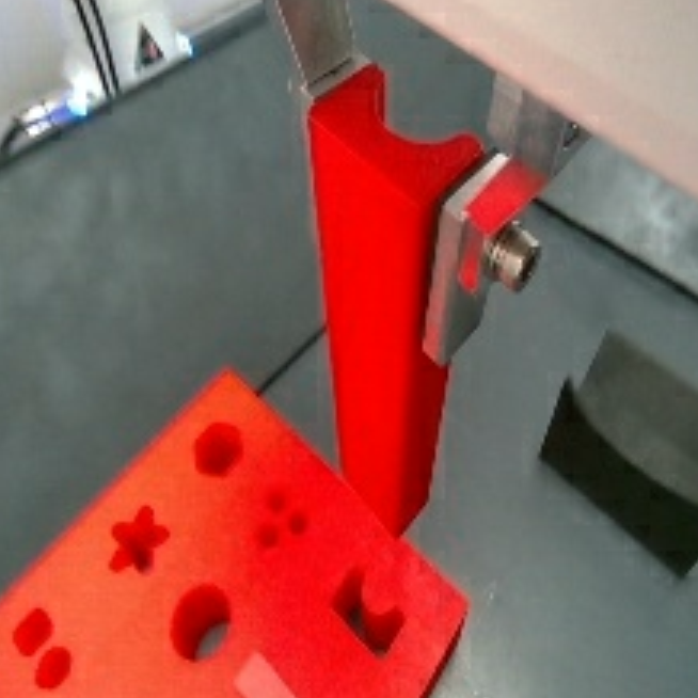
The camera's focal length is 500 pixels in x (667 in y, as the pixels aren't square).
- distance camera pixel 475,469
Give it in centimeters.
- 40.9cm from the camera.
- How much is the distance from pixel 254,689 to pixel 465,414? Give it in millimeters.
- Estimated: 262mm.
